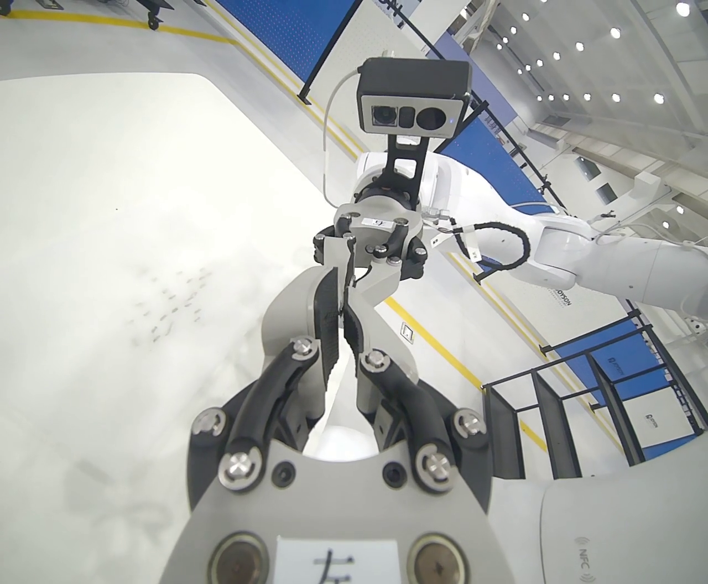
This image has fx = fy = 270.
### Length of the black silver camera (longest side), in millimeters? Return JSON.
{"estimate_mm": 65}

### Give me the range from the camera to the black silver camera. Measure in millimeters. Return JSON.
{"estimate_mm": 148}

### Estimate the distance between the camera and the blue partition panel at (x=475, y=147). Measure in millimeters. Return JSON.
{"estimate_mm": 2597}

